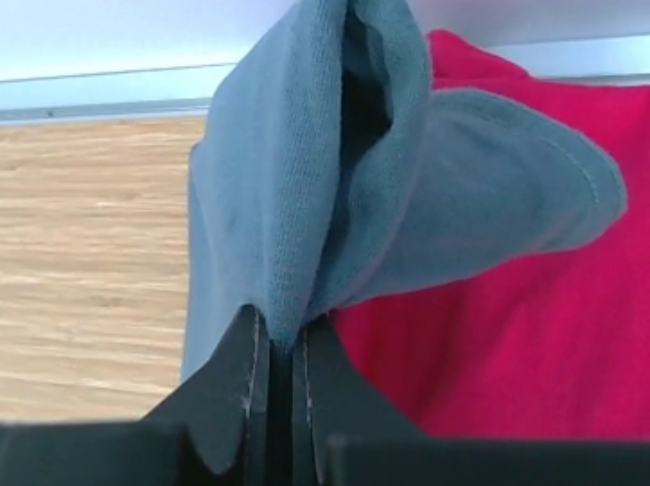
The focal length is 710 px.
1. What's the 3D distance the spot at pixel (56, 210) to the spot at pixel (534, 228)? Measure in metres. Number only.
0.371
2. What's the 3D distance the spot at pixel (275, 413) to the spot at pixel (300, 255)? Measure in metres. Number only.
0.030
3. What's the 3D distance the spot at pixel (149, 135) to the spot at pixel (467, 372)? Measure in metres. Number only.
0.257
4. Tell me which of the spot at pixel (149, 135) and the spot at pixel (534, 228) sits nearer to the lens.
spot at pixel (534, 228)
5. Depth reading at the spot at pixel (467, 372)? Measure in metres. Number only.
0.303
